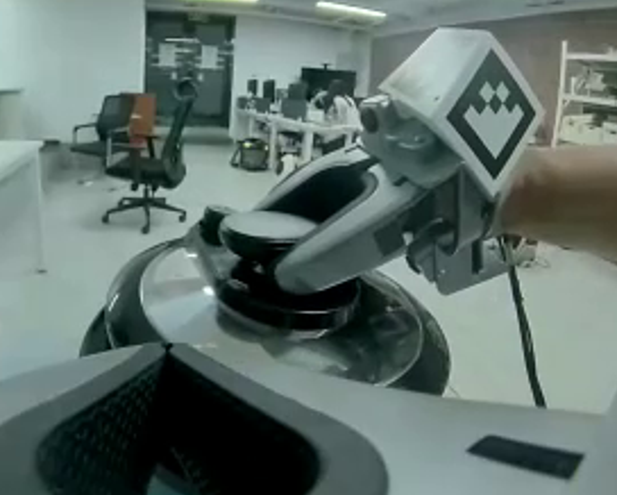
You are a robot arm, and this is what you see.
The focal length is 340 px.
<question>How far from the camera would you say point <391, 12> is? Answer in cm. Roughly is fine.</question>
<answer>Close to 489cm.</answer>
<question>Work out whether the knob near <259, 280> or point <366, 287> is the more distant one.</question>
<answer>Looks like point <366, 287>.</answer>
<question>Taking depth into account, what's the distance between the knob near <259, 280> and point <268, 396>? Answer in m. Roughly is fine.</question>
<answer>I'd say 0.15m.</answer>
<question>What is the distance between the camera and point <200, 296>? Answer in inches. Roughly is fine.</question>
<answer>It's about 9in away.</answer>
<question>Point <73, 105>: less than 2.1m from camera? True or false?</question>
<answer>false</answer>
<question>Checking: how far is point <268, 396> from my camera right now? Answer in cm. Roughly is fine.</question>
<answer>It's 8cm away.</answer>
